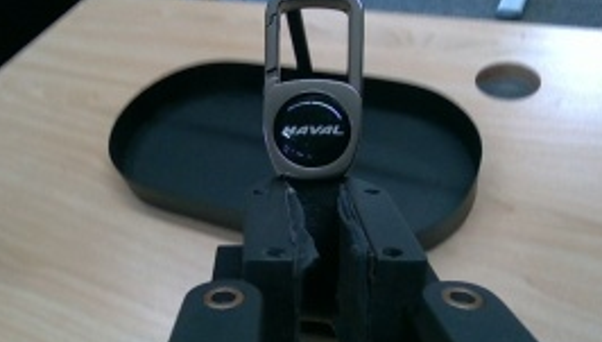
The photo places the surface at <492, 14> at a depth of 166.5 cm.
The estimated depth of the surface at <259, 107> from the camera is 44.6 cm.
The distance between the camera and the surface at <78, 250> comes out to 36.9 cm.
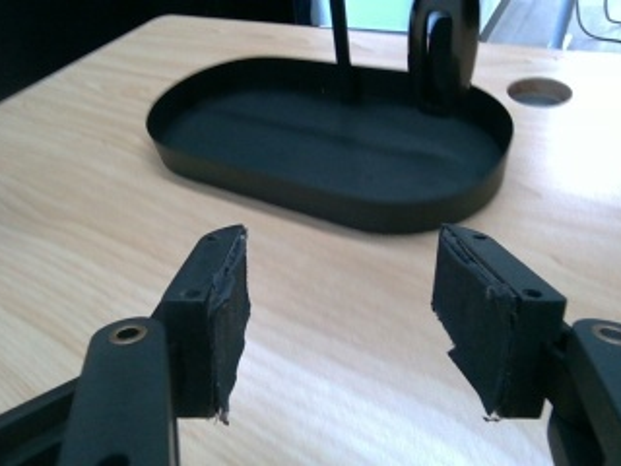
The photo places the surface at <51, 208> at a depth of 33.8 cm.
The estimated depth of the surface at <396, 379> from the camera is 20.5 cm.
The distance between the camera and the surface at <497, 263> comes out to 8.2 cm.
